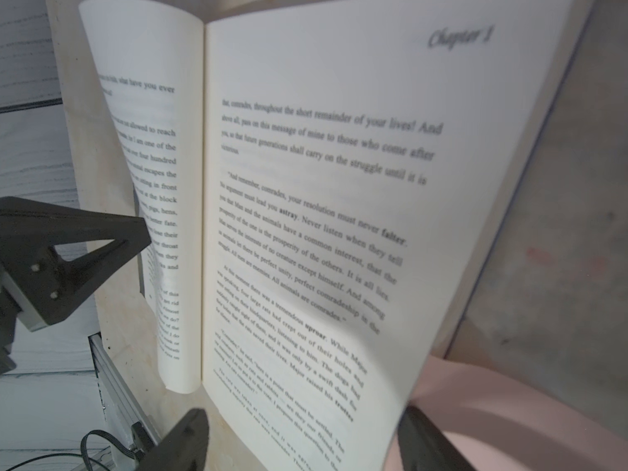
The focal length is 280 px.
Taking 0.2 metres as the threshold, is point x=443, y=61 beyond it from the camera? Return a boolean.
False
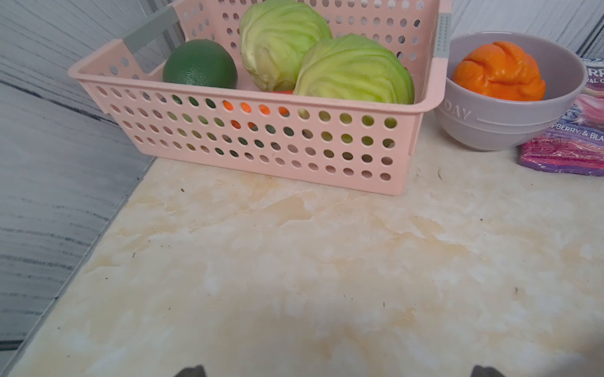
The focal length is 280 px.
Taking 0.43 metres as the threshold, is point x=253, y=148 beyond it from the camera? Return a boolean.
False
